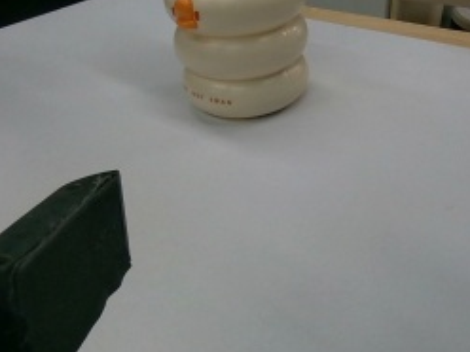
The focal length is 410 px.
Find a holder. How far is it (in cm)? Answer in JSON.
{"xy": [241, 36], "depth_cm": 28.1}
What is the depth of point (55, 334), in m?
0.07
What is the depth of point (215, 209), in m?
0.24
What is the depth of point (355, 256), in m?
0.21
